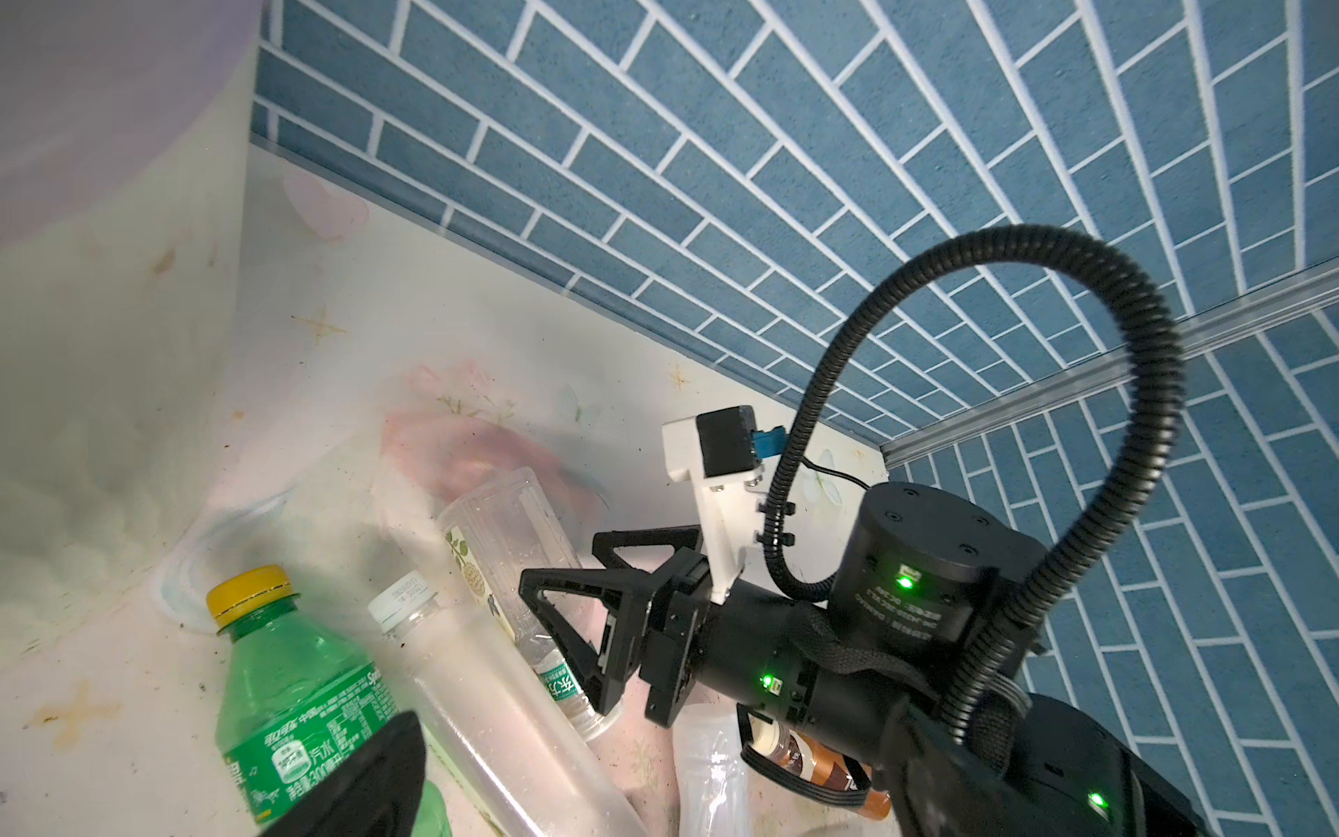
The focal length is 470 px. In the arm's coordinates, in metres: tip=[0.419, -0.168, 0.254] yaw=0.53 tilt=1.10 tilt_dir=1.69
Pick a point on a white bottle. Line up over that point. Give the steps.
White bottle: at (523, 759)
Spot straight below the gripper: (373, 728)
Offset right in the image ~ 0.092 m
Offset up in the image ~ -0.018 m
Image right, in the arm's axes = (cos(yaw), sin(yaw)) = (cos(0.53), sin(0.53)) = (0.863, 0.506)
Image up, in the arm's axes = (-sin(yaw), cos(yaw)) = (-0.506, 0.863)
Move = offset right * image right + offset up * image up = 0.092 * (0.863, 0.506) + (-0.018) * (-0.506, 0.863) = (0.089, 0.031) m
Target = tip + move = (0.419, -0.168) + (0.089, 0.031) = (0.508, -0.137) m
Distance to move = sqrt(0.089**2 + 0.031**2) = 0.094 m
Already lined up (within 0.02 m)? 0.094 >= 0.02, so no
